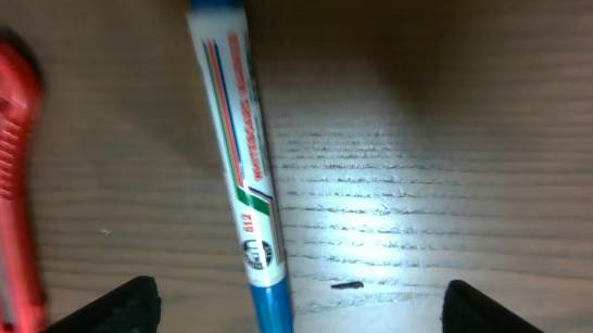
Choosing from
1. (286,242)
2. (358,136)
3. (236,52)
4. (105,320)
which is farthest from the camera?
(286,242)

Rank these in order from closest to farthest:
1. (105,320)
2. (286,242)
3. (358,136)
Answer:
(105,320) < (358,136) < (286,242)

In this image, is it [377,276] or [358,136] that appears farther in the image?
[377,276]

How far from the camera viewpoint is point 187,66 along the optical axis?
0.11 m

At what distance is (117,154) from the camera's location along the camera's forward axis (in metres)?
0.12

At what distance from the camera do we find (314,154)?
0.395 ft

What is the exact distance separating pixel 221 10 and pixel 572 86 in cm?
10.5

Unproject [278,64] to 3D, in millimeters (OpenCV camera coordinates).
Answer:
(-5, -31, 108)

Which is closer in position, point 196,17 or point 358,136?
point 196,17

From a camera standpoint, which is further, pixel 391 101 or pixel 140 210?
pixel 140 210

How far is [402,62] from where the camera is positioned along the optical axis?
106 mm

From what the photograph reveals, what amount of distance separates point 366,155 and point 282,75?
3.8 centimetres

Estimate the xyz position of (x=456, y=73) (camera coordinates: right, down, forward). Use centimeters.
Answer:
(4.8, -2.8, 10.6)

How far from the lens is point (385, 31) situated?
10.3 centimetres

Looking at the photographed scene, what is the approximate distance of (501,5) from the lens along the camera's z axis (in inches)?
3.84

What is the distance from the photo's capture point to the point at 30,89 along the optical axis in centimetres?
11.0

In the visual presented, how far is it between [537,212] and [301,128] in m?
0.09

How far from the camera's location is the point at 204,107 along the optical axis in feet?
0.38

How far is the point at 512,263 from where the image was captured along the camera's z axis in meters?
0.13

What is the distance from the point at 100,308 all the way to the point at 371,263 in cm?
9.7

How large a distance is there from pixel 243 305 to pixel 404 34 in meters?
0.12

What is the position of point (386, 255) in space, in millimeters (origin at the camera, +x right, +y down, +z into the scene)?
(35, 35, 136)

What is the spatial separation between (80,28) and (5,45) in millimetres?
22
